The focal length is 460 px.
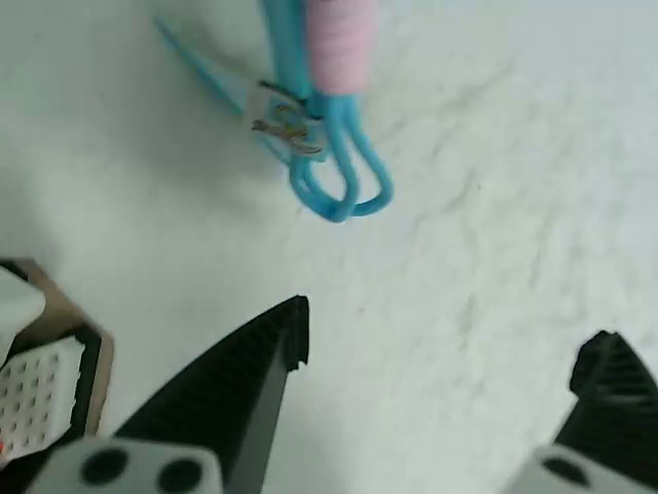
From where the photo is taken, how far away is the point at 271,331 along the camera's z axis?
118mm

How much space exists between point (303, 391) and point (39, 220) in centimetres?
17.2

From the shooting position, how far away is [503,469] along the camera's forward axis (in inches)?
10.07

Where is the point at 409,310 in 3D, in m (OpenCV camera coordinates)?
(0.039, 0.035, 0.255)

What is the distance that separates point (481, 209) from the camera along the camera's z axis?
253 mm

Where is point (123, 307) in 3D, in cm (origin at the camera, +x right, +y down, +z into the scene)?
(-11.7, 3.3, 25.5)

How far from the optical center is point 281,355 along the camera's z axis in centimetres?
11.5

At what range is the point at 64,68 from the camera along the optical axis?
0.824 feet

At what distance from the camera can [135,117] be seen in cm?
25.2

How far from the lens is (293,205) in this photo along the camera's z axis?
0.25 meters

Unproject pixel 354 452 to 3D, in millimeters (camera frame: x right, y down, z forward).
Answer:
(9, 113, 256)

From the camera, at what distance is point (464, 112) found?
0.25 m

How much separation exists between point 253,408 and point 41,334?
20.9cm

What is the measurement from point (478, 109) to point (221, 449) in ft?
0.73

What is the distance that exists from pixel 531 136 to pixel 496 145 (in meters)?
0.02

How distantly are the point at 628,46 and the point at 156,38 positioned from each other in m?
0.25

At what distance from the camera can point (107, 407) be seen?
0.26 metres
